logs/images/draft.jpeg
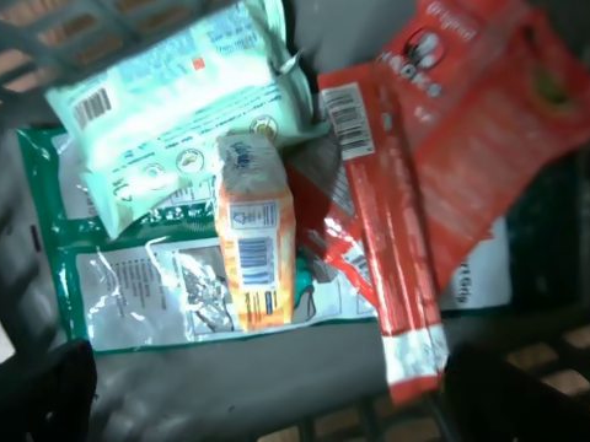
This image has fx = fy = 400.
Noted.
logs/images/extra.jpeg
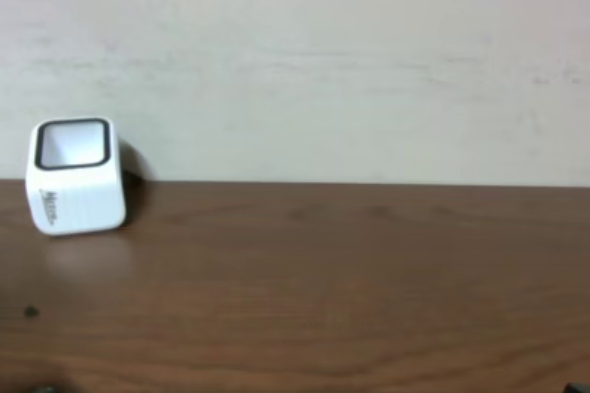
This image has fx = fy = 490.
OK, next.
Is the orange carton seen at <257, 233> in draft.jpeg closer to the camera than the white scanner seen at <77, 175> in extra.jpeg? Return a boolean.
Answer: true
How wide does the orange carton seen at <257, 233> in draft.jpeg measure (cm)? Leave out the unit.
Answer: 2.9
